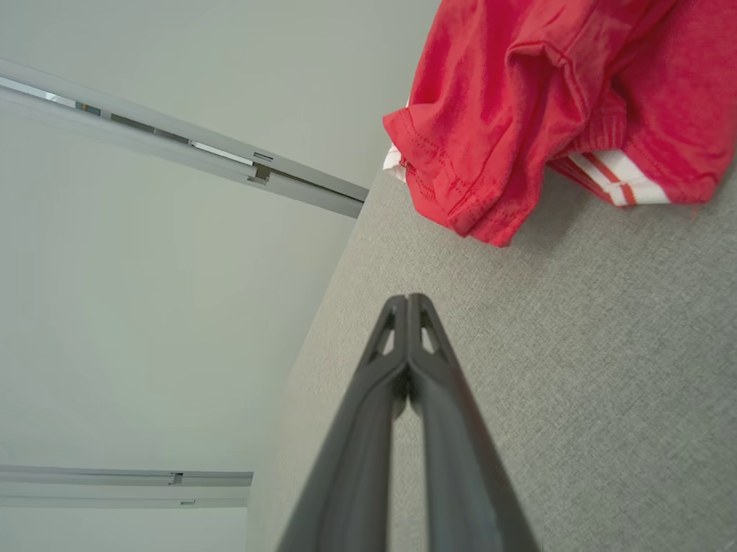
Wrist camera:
Checking: how far is the point at [293, 329] from my camera right now? -> It's 100.3 centimetres away.
Need depth of the point at [553, 392] from the camera. -> Depth: 18.2 centimetres.
Which is the far one, the point at [716, 26] or the point at [358, 142]? -> The more distant is the point at [358, 142].
Say the depth of the point at [644, 469]. -> About 14.4 centimetres.
Work out how far the point at [553, 392] is from the point at [293, 329]. -> They're about 87.3 centimetres apart.
how about the point at [289, 25], is it farther than 150 centimetres from the camera -> no
Let me know the depth of the point at [730, 370]. -> Estimated at 12.5 centimetres.
